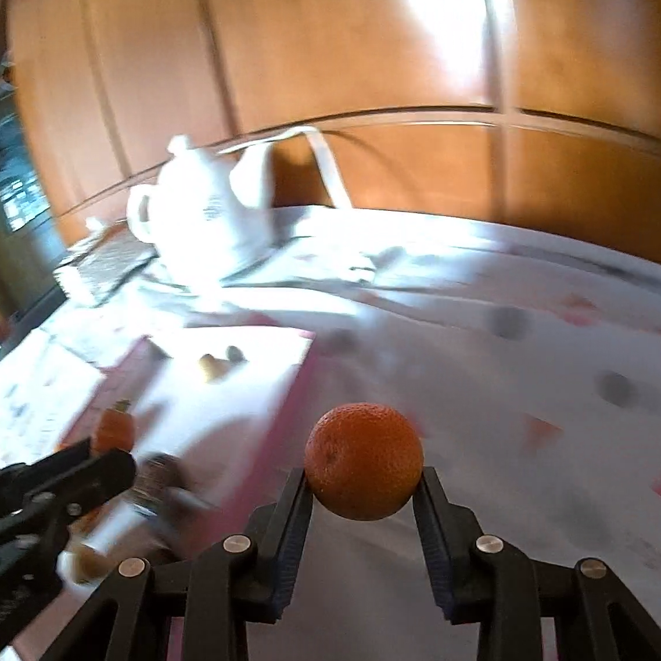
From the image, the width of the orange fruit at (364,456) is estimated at 4 centimeters.
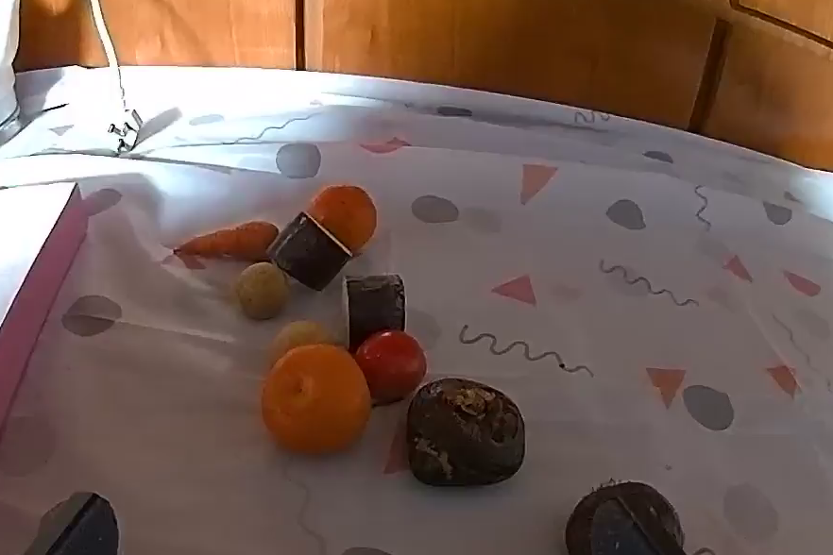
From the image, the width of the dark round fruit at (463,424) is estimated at 4 centimeters.
